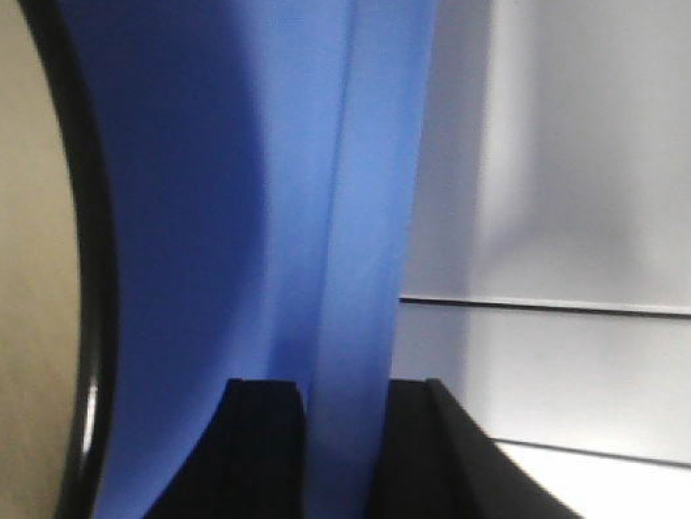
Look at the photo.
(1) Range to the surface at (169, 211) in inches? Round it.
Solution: 6 inches.
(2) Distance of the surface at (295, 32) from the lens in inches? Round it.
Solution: I'd say 6 inches.
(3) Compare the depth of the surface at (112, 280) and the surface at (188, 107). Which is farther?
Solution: The surface at (188, 107), by depth.
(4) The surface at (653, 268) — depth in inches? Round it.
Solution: It's 6 inches away.
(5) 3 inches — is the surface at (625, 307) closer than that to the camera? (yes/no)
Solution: no
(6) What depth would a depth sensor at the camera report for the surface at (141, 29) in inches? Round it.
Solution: Looks like 6 inches.
